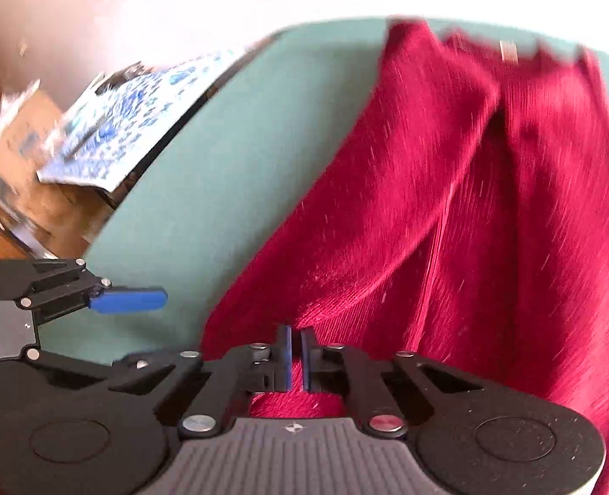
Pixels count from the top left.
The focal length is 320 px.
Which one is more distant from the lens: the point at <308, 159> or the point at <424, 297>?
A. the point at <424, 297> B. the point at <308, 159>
B.
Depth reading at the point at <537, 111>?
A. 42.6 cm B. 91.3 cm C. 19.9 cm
C.
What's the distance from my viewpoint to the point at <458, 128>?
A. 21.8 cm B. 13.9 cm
A.
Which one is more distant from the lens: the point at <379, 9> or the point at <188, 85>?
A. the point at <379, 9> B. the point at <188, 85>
B.
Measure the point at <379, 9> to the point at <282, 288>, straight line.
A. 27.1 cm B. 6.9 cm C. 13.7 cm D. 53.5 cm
D.
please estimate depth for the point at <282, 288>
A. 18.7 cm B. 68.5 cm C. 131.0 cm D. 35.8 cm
A.
